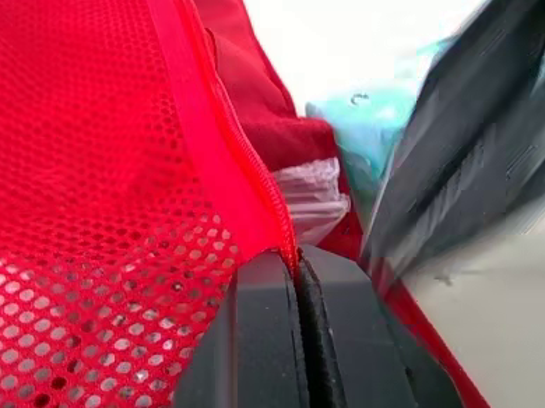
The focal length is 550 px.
The Euclidean distance from point <338, 125> to the pale teal packet at <372, 127> measures 1.2 cm.
Looking at point <218, 133> and point <213, 0>, the camera sits closer to point <218, 133>.
Of the pale teal packet at <372, 127> and point <380, 365>, the lower depth value goes to point <380, 365>.
The distance from the camera to point <338, 125> is 19.7 cm.
In camera coordinates, point <77, 389> has a depth of 10.3 cm.
Out of point <46, 63> and point <481, 166>, the one further from the camera is point <46, 63>.
